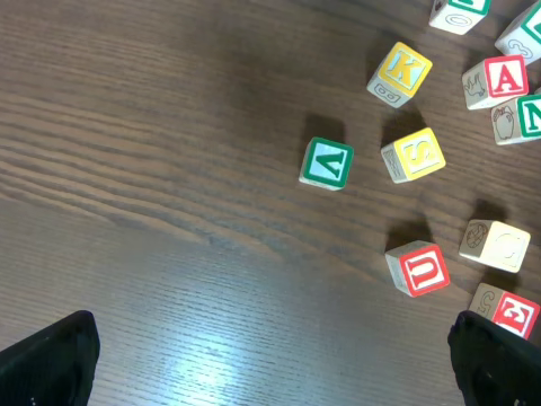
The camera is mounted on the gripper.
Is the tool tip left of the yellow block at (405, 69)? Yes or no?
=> Yes
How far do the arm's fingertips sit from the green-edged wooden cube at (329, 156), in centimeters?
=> 18.0
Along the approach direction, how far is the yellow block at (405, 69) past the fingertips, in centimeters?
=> 20.6
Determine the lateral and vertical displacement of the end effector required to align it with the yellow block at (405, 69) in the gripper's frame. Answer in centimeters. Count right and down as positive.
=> 9.6, -4.4
